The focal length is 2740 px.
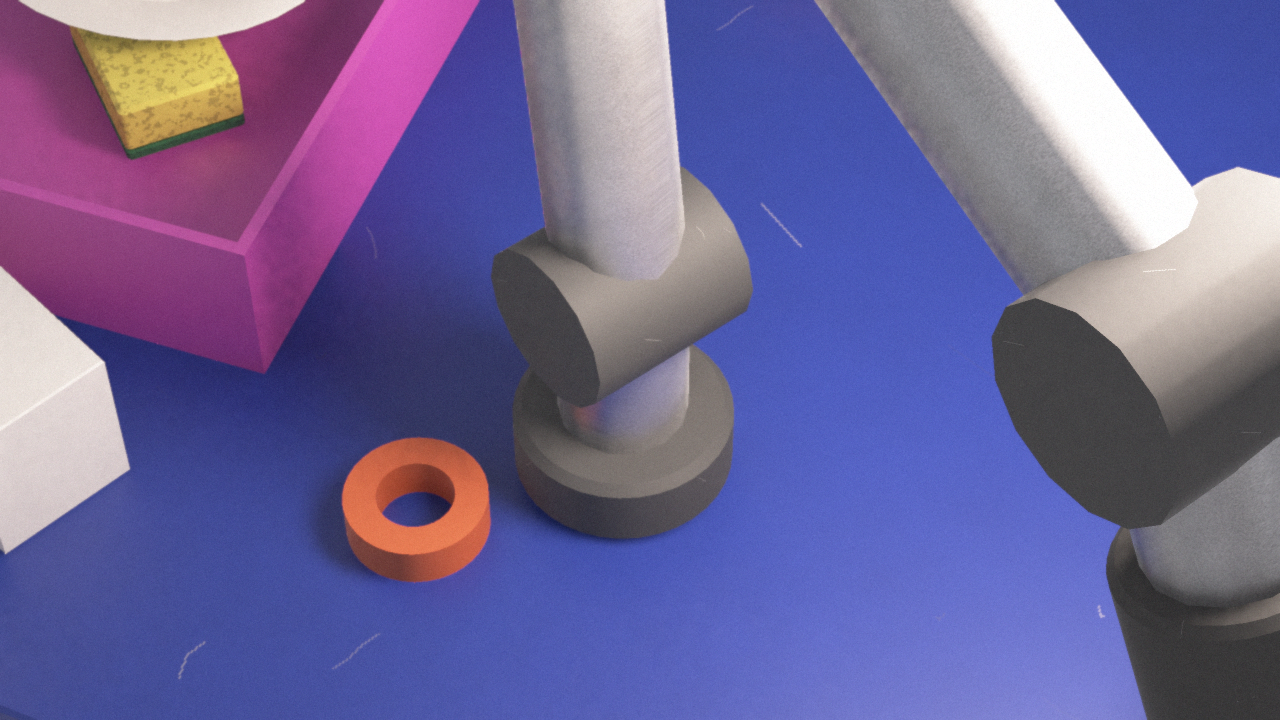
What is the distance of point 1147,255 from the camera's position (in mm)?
703

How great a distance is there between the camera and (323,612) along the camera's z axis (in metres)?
1.087

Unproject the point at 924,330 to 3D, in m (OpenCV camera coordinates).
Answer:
(0.122, -0.013, 1.180)

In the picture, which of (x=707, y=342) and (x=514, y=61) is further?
(x=514, y=61)

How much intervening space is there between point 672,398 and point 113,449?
0.231 meters

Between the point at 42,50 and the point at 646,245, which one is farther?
the point at 42,50

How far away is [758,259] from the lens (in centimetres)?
120.7

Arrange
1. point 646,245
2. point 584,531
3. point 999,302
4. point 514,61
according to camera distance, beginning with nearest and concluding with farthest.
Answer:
point 646,245, point 584,531, point 999,302, point 514,61

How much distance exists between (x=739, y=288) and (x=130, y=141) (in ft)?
1.094

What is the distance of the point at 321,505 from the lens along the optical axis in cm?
112.1

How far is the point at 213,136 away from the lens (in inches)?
49.31

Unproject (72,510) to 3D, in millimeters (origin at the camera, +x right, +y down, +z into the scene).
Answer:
(-232, 61, 1120)

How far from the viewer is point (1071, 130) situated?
2.348 feet

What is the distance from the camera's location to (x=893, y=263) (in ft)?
3.954

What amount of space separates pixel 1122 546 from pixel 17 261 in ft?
1.864

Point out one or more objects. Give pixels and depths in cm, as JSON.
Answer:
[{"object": "sponge", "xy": [161, 88], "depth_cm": 122.8}]

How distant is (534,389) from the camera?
1.115 metres

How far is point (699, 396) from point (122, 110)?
303 millimetres
